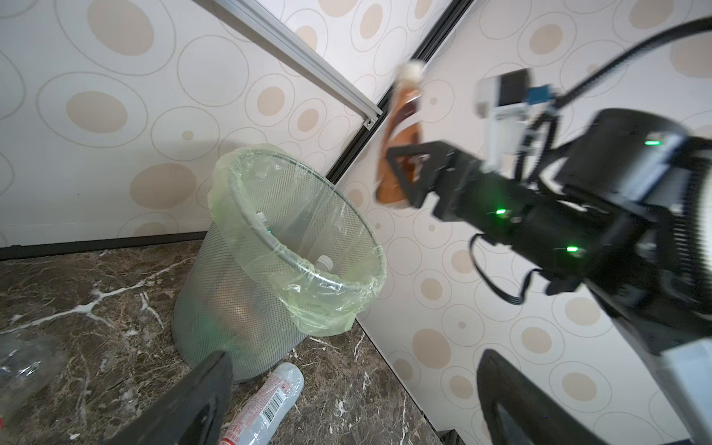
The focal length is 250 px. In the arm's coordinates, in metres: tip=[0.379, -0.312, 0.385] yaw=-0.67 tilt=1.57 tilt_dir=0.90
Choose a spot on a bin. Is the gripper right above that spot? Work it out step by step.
Bin: at (231, 277)
Where the gripper would land: below the image
Error right in the image: about -0.051 m
Error up in the image: about 0.184 m
Image right, in the arm's axes = (cos(yaw), sin(yaw)) = (cos(-0.67), sin(-0.67)) = (0.784, -0.621)
Image up, in the arm's axes = (-sin(yaw), cos(yaw)) = (0.621, 0.784)
Move = error right * image right + error up * image up = -0.051 * (0.784, -0.621) + 0.184 * (0.621, 0.784) = (0.074, 0.176) m
Target = tip + move = (0.379, -0.312) + (0.074, 0.176) = (0.453, -0.136) m
Distance to move = sqrt(0.074^2 + 0.176^2) = 0.191 m
Lined up (within 0.02 m)? 0.191 >= 0.02, so no
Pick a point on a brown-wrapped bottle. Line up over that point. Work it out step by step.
Brown-wrapped bottle: at (401, 127)
Where the gripper would land: below the image
Error right in the image: about 0.016 m
Error up in the image: about 0.247 m
Image right, in the arm's axes = (cos(yaw), sin(yaw)) = (cos(-0.67), sin(-0.67)) = (0.784, -0.621)
Image up, in the arm's axes = (-sin(yaw), cos(yaw)) = (0.621, 0.784)
Move = error right * image right + error up * image up = 0.016 * (0.784, -0.621) + 0.247 * (0.621, 0.784) = (0.166, 0.184) m
Target = tip + move = (0.379, -0.312) + (0.166, 0.184) = (0.545, -0.128) m
Distance to move = sqrt(0.166^2 + 0.184^2) = 0.248 m
Lined up to begin with (within 0.02 m)? 0.248 >= 0.02, so no
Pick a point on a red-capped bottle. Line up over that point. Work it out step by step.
Red-capped bottle: at (261, 408)
Where the gripper would land: below the image
Error right in the image: about 0.081 m
Error up in the image: about 0.151 m
Image right, in the arm's axes = (cos(yaw), sin(yaw)) = (cos(-0.67), sin(-0.67)) = (0.784, -0.621)
Image up, in the arm's axes = (-sin(yaw), cos(yaw)) = (0.621, 0.784)
Move = error right * image right + error up * image up = 0.081 * (0.784, -0.621) + 0.151 * (0.621, 0.784) = (0.157, 0.068) m
Target = tip + move = (0.379, -0.312) + (0.157, 0.068) = (0.536, -0.244) m
Distance to move = sqrt(0.157^2 + 0.068^2) = 0.171 m
Lined up to begin with (within 0.02 m)? 0.171 >= 0.02, so no
